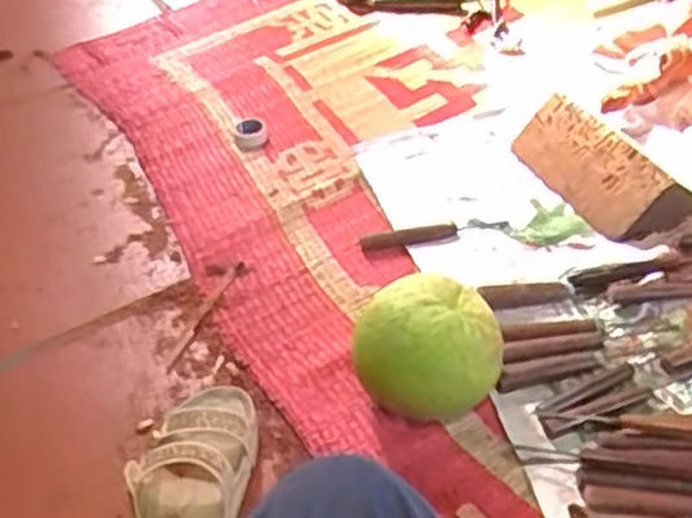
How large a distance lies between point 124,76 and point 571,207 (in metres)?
0.713

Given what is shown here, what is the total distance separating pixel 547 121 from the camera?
1.036 metres

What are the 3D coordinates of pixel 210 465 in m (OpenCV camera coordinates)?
(-0.116, 0.177, 0.711)

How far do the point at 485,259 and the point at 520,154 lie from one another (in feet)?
0.592

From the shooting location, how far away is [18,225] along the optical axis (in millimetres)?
1053

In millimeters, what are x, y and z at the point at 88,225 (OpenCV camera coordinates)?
(-333, -43, 1057)

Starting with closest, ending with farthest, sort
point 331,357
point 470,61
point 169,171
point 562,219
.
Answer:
point 331,357 < point 562,219 < point 169,171 < point 470,61

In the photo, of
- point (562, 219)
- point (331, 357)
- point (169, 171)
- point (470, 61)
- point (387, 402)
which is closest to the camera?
point (387, 402)

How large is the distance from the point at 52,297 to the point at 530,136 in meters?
0.611

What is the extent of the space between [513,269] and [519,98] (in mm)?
294

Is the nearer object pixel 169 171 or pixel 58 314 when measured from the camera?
pixel 58 314

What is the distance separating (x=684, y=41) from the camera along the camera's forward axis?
43.30 inches

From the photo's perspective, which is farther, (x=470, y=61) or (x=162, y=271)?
(x=470, y=61)

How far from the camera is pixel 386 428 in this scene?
0.813 meters

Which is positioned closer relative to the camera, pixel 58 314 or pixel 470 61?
pixel 58 314

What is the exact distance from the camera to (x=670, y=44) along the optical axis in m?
1.104

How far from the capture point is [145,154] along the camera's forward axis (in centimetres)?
113.2

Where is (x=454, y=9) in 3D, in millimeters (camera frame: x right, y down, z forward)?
(166, -385, 1298)

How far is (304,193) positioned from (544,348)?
1.182ft

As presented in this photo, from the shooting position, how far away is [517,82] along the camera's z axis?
1.154 meters

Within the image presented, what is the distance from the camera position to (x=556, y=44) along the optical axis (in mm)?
1205

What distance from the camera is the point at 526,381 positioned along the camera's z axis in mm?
836

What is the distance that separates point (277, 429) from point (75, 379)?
0.764 ft
